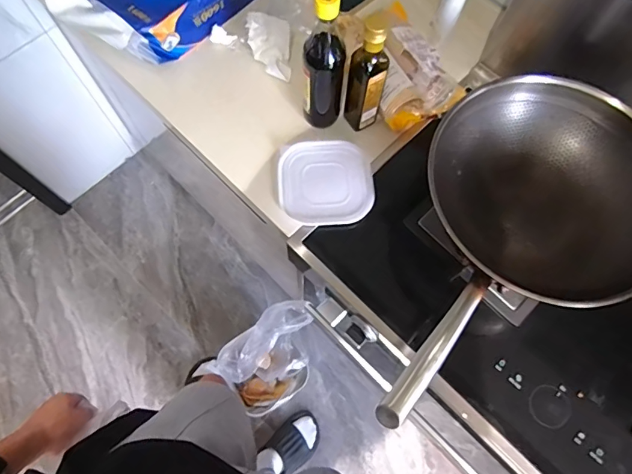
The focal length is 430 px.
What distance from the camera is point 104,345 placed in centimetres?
148.1

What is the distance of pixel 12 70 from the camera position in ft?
3.77

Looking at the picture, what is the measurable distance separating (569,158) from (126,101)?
1357mm

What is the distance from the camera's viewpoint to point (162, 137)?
5.744 feet

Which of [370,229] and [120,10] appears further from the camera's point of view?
[370,229]

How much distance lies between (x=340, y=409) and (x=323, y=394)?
0.07 metres

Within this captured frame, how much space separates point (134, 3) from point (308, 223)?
47.5 cm

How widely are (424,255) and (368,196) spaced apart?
10.57 inches

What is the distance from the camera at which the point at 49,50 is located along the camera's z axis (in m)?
1.17

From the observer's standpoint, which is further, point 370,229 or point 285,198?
point 370,229

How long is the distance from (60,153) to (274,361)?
40.17 inches

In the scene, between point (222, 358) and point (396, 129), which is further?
point (222, 358)

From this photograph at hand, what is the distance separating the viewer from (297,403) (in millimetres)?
1406

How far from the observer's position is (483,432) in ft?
2.06

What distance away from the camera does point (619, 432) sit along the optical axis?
0.61 meters

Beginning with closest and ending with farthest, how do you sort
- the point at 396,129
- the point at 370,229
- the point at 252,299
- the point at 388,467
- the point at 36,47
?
the point at 396,129 < the point at 370,229 < the point at 36,47 < the point at 388,467 < the point at 252,299

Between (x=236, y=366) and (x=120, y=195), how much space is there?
35.21 inches

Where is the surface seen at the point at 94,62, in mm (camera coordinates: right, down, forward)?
(-657, -519, 1290)

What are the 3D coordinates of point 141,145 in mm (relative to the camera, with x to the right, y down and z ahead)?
(-678, -353, 1682)

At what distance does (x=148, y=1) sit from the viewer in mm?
741

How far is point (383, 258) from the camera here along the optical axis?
3.231 feet

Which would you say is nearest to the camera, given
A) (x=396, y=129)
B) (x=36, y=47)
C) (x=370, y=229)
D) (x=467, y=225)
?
(x=467, y=225)

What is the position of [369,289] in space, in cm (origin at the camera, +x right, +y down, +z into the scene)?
(12.1, 11.9, 98.2)
